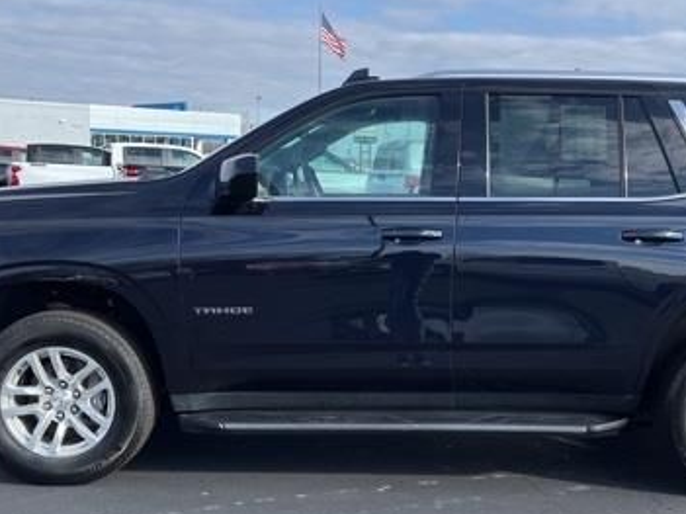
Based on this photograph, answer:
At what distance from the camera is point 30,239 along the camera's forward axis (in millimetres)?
4766

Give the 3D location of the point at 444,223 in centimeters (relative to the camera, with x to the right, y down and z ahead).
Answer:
(45, -15, 464)

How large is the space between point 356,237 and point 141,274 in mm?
973

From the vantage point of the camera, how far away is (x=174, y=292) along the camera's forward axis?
473cm

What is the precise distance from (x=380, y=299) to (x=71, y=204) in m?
1.46

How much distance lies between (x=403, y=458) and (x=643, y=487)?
1.21 m

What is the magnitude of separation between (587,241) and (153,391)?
2.11 metres

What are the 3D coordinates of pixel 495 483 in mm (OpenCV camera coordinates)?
(725, 1081, 4908)

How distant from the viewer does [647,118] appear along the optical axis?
4.78 m

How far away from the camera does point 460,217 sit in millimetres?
4647

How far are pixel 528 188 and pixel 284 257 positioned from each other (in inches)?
45.3

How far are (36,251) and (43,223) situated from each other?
130 mm

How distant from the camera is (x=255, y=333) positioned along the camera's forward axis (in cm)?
474

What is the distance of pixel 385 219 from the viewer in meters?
4.67

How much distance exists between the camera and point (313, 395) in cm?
480

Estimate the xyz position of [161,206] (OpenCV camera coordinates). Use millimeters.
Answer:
(-816, -228, 4788)

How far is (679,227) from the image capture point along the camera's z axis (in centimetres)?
458

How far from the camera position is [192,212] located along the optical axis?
4.77 m
